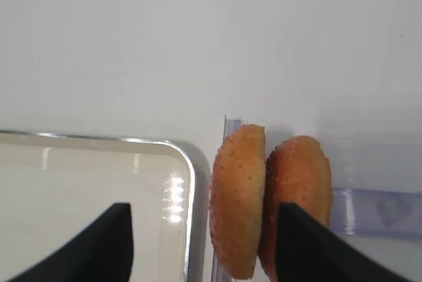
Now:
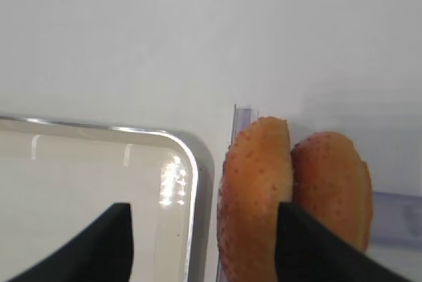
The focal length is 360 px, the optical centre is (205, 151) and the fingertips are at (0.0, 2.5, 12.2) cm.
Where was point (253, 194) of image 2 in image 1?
[234, 184]
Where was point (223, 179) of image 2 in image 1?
[212, 175]
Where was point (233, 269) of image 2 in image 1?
[221, 248]
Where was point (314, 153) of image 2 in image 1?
[287, 152]
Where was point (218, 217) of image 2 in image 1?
[209, 208]
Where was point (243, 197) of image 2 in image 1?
[226, 187]
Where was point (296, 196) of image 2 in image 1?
[272, 187]
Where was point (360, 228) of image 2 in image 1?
[323, 209]
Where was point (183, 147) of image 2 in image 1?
[183, 154]
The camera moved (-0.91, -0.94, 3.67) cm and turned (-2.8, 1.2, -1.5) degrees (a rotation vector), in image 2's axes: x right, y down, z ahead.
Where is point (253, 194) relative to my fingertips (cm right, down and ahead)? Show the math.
Match in image 1: (234, 184)
Lens distortion: small
With the camera's turn undone = (234, 184) rotated by (2.8, -1.2, 1.5) degrees = (226, 167)
Shift in x = 226 - 253 = -27 px
Pixels from centre = 226 - 205 = 21 px
Depth = (focal length * move right - pixels from centre * move ahead) / shift = (360 * (-0.91) - 21 * 3.67) / (-27) = (-327.6 - 77.07) / (-27) = -404.67 / (-27) = 15.0 cm
Right of the camera = (x - centre x) * depth / focal length = (253 - 205) * 15.0 / 360 = 2.0 cm
Down from the camera = (y - centre y) * depth / focal length = (194 - 151) * 15.0 / 360 = 1.8 cm
From the fingertips = (right, down, depth) - fingertips = (2.0, 1.8, 15.0) - (0.0, 2.5, 12.2) = (2.0, -0.7, 2.8) cm
Between the fingers? no
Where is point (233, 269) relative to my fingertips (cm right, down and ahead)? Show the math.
Match in image 1: (221, 248)
Lens distortion: small
With the camera's turn undone = (221, 248) rotated by (2.8, -1.2, 1.5) degrees = (211, 230)
Shift in y = 230 - 269 = -39 px
Pixels from centre = 230 - 151 = 79 px
Depth = (focal length * move down - pixels from centre * move ahead) / shift = (360 * (-0.94) - 79 * 3.67) / (-39) = (-338.4 - 289.93) / (-39) = -628.33 / (-39) = 16.1 cm
Right of the camera = (x - centre x) * depth / focal length = (233 - 205) * 16.1 / 360 = 1.3 cm
Down from the camera = (y - centre y) * depth / focal length = (269 - 151) * 16.1 / 360 = 5.3 cm
From the fingertips = (right, down, depth) - fingertips = (1.3, 5.3, 16.1) - (0.0, 2.5, 12.2) = (1.3, 2.8, 3.9) cm
Between the fingers? no
